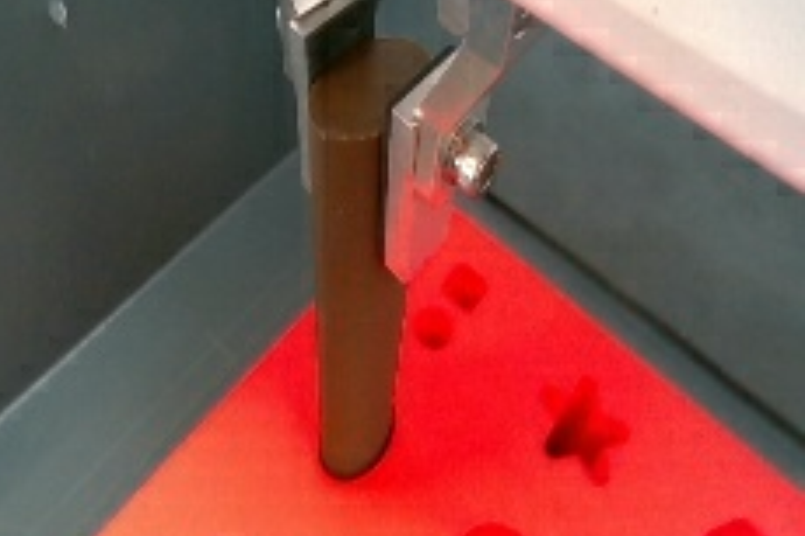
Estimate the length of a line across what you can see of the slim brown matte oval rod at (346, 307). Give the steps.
Physical size ≈ 12.7 cm
Endpoints: (332, 474), (370, 45)
Size in the image = sqrt((370 - 332)^2 + (474 - 45)^2) = 431 px
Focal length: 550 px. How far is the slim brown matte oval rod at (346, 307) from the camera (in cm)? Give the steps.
Depth = focal length * physical size / size in the image = 550 * 12.7 / 431 = 16.2 cm
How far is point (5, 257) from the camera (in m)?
0.26
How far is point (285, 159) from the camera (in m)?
0.37
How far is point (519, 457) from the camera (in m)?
0.22
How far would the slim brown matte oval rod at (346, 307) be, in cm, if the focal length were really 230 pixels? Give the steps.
Depth = focal length * physical size / size in the image = 230 * 12.7 / 431 = 6.8 cm
